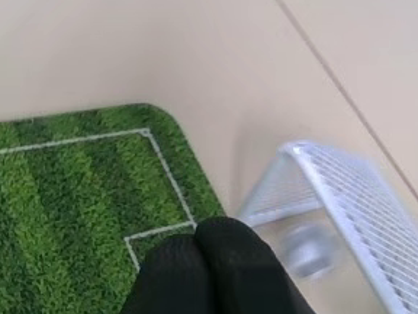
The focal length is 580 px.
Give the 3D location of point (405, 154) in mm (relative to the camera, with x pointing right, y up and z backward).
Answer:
(103, 1, -309)

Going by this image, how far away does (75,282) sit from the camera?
0.195 metres

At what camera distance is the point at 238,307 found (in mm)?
67

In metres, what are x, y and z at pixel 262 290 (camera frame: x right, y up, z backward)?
(0.006, -0.016, -0.070)

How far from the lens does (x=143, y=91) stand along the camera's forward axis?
0.262 m

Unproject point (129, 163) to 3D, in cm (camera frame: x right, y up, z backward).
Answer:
(-3.2, -0.3, -23.3)

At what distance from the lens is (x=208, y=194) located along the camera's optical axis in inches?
9.24

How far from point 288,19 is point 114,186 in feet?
0.569

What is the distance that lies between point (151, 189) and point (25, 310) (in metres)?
0.069

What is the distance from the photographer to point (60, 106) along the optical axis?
243mm

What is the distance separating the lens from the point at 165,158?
0.787 ft

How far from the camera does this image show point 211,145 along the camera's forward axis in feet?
0.841

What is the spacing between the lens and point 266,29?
331mm

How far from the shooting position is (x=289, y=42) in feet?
1.087
